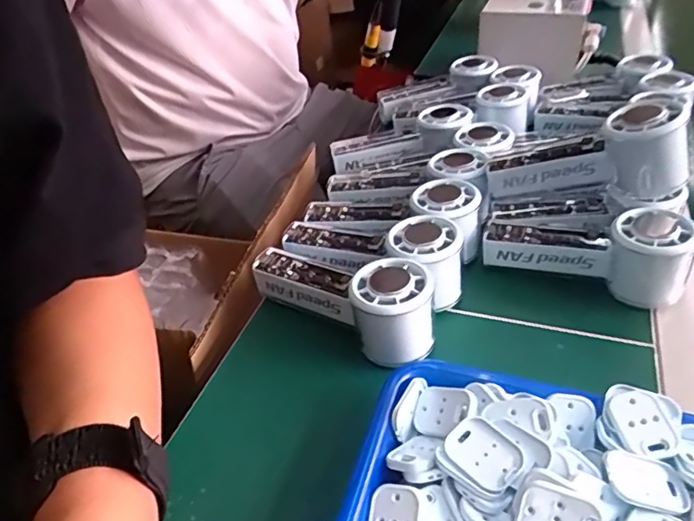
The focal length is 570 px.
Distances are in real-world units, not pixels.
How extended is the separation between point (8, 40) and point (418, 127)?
1.437 feet

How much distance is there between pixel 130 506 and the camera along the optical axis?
23.3 centimetres

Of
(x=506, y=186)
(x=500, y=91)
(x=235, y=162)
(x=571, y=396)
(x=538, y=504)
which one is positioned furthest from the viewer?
(x=235, y=162)

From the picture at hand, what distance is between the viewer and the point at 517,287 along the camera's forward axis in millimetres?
467

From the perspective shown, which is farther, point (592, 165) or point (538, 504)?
point (592, 165)

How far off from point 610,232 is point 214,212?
0.630 m

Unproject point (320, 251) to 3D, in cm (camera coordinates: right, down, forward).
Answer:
(-2.2, -0.7, 46.6)

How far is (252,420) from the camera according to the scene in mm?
391

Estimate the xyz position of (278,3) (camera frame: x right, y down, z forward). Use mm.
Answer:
(-111, -417, 927)

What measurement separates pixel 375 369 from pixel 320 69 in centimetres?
246.7

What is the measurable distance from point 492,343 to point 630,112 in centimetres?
20.4

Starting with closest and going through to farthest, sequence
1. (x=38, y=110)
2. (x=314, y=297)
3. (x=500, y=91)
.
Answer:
(x=38, y=110)
(x=314, y=297)
(x=500, y=91)

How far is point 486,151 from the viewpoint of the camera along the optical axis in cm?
53.5

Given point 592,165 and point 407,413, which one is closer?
point 407,413

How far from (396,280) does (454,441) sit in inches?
4.71

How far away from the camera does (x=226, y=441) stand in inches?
14.84

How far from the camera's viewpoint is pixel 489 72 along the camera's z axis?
684mm

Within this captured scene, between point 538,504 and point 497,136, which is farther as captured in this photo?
point 497,136

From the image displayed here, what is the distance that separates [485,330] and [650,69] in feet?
1.322

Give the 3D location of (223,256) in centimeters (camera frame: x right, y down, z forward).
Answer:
(-18.0, -0.6, 83.3)

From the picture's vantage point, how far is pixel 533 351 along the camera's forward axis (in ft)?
1.460

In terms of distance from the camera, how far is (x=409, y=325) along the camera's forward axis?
38.0 centimetres

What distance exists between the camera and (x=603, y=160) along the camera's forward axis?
1.468 feet
